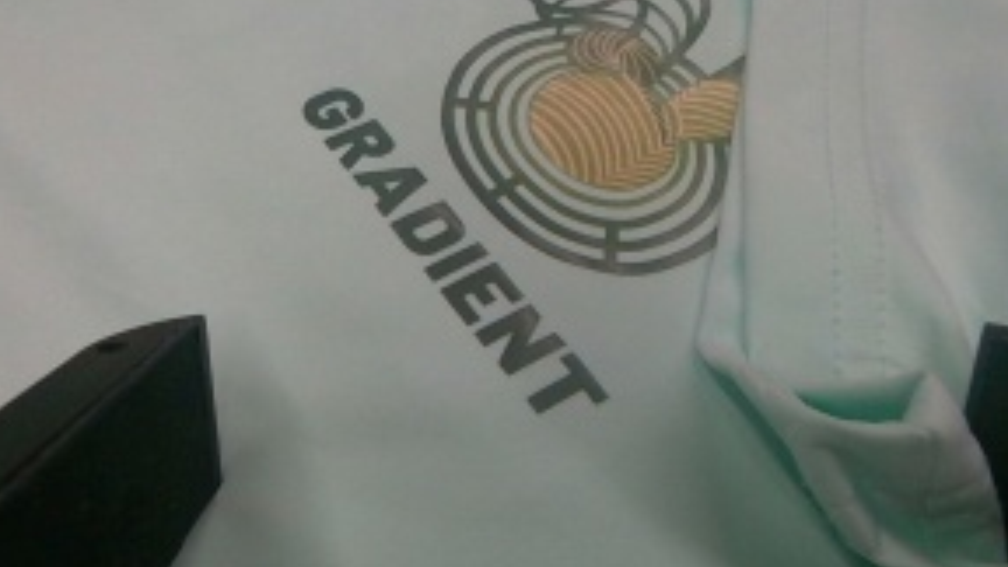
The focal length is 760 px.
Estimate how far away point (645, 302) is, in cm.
9.1
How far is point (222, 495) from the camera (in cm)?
8.0
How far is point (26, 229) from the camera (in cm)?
9.5
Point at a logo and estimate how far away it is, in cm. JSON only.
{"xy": [586, 120], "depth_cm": 10.3}
